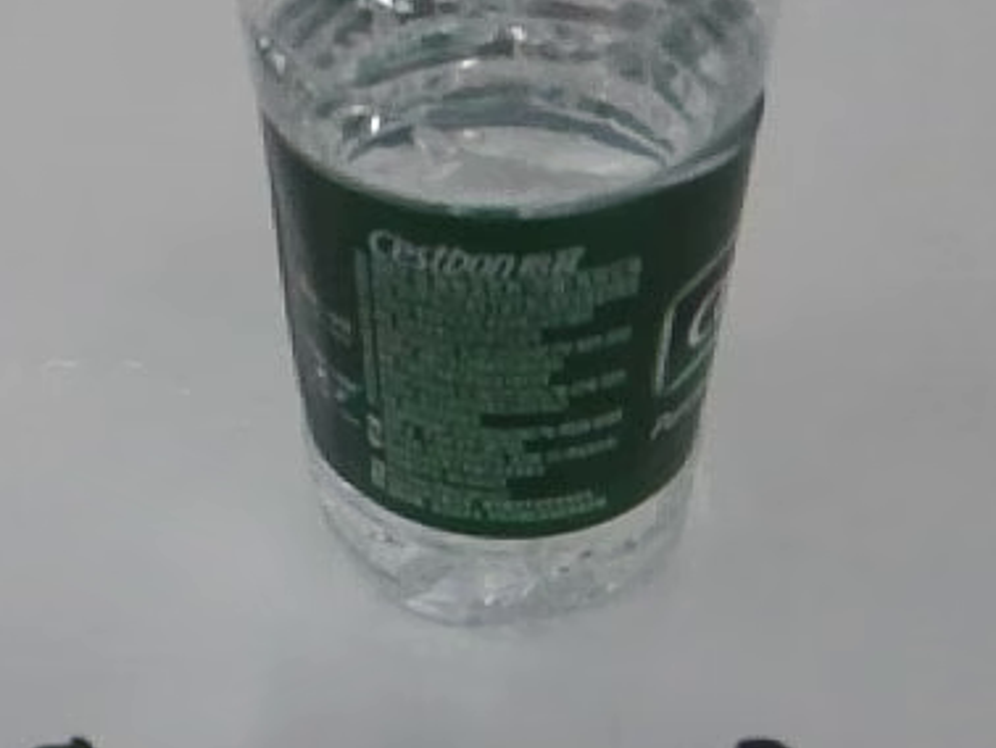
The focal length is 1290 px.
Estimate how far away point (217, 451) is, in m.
0.224
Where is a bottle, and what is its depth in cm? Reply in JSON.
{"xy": [509, 117], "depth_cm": 13.1}
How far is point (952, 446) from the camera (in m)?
0.217
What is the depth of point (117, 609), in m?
0.204
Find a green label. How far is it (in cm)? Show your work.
Position in the image: (501, 370)
Edges: (290, 334), (716, 324)
Size in pixels = √((716 - 290)² + (334 - 324)²) = 426 px
Actual size ≈ 5.4 cm
Distance from the camera = focal length × actual size / size in pixels = 1290 × 5.4 / 426 = 16.4 cm
